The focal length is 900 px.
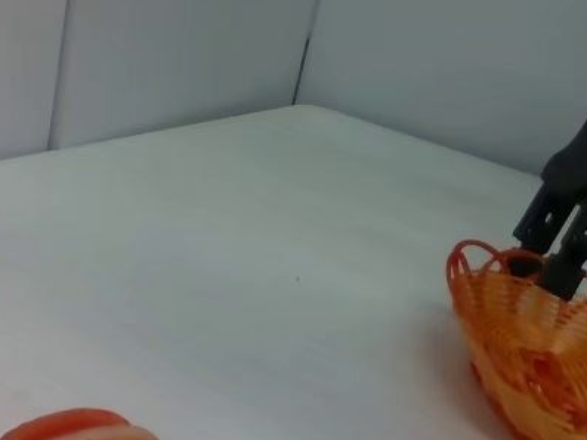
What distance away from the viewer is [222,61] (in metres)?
0.796

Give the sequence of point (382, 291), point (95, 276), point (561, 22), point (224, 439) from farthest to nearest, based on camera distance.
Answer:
point (561, 22) > point (382, 291) > point (95, 276) > point (224, 439)

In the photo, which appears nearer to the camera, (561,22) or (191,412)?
(191,412)

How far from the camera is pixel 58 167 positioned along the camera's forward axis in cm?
59.9

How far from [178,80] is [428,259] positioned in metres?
0.275

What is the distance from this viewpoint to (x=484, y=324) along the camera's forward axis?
44.3 cm

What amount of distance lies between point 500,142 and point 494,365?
514 millimetres

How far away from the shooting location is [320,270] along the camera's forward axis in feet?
1.748

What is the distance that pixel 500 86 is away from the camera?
871 millimetres

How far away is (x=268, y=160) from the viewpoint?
2.394 feet

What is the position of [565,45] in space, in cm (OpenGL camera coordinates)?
(24.5, 15.9, -83.7)

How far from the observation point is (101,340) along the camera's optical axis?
402 millimetres

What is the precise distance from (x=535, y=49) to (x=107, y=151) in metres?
0.422

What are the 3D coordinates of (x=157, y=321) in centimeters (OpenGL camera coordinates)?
(-6.5, -4.9, -43.0)

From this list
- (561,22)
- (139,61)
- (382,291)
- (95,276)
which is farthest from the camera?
(561,22)

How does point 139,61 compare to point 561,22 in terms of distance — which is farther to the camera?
point 561,22

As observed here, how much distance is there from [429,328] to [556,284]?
0.227 feet

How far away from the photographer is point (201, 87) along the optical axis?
781 mm

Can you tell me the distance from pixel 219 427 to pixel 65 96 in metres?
0.338

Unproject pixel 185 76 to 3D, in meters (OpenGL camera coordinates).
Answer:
(-0.091, 0.122, -0.751)

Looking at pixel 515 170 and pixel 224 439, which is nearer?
pixel 224 439

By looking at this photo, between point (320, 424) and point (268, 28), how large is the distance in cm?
54.4

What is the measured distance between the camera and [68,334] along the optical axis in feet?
1.309
